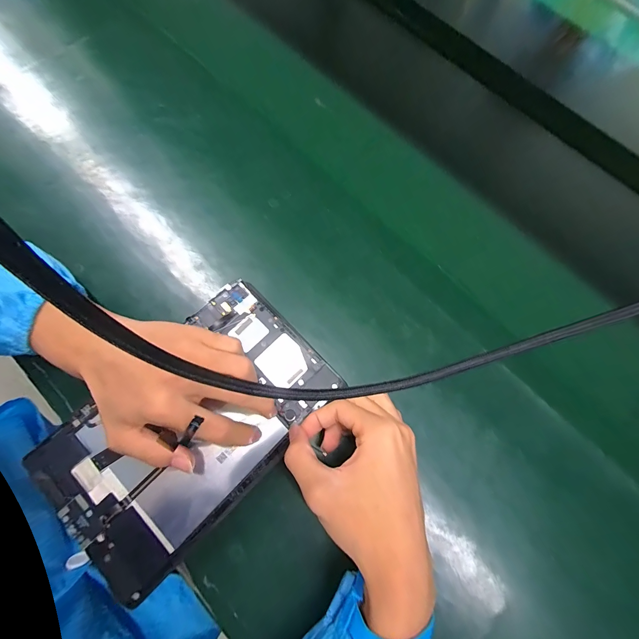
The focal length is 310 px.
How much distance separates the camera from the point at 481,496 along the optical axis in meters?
0.31

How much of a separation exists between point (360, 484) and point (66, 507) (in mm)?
238

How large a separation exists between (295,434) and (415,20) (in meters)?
0.65

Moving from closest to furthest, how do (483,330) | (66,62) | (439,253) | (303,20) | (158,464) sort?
(158,464) → (483,330) → (439,253) → (66,62) → (303,20)

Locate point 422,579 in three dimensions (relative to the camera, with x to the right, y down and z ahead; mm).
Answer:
(69, 174, 211)

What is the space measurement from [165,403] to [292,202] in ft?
0.87

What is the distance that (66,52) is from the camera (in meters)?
0.43

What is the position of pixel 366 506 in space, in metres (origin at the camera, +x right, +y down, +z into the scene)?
(0.033, 0.130, 0.218)

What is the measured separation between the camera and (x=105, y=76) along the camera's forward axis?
43.1 centimetres

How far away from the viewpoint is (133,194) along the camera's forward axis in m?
0.37

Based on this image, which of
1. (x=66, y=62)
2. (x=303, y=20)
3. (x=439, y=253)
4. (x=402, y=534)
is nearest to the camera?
(x=402, y=534)

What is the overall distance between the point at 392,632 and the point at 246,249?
351 millimetres

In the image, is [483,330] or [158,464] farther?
[483,330]

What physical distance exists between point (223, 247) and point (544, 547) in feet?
1.49

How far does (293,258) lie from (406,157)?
0.684ft

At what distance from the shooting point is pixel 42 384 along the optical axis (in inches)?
12.14

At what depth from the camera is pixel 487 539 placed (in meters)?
0.30

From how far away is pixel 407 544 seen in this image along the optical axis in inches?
8.42

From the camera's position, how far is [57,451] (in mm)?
267

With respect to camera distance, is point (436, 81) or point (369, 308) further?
point (436, 81)

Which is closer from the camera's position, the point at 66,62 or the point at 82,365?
the point at 82,365

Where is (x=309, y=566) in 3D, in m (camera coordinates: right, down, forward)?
(-0.009, 0.219, 0.279)

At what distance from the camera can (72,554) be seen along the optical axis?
31.1cm
